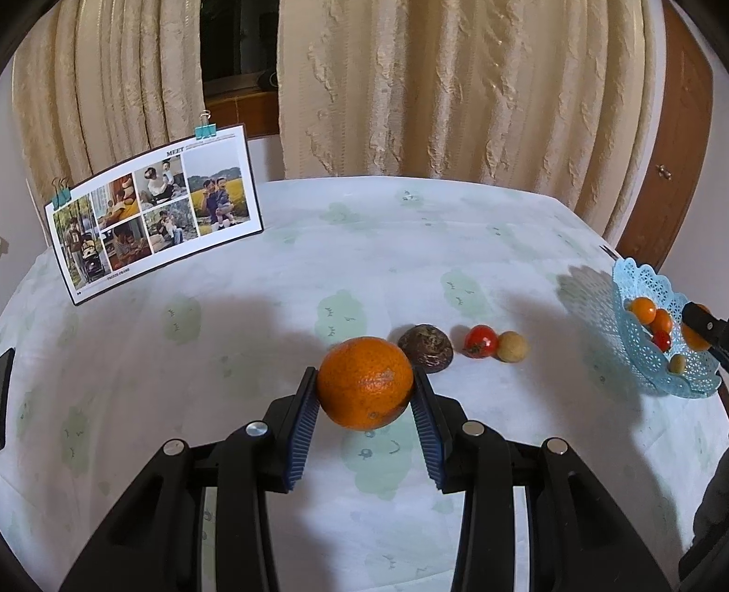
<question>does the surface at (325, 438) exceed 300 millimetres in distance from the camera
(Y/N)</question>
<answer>N</answer>
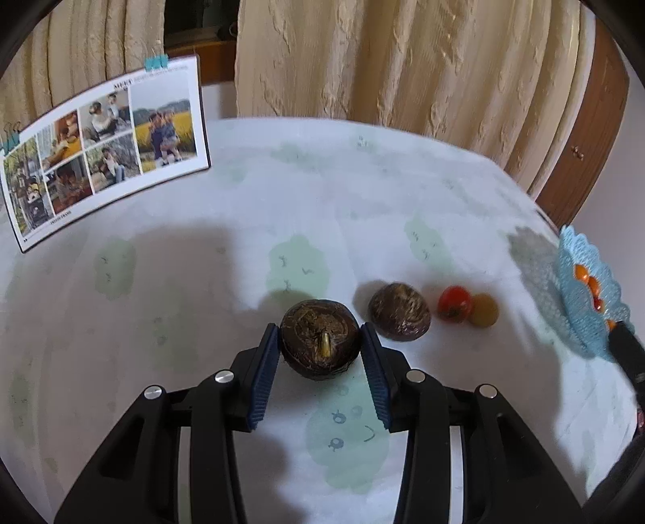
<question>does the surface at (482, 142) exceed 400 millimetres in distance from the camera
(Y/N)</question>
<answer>Y</answer>
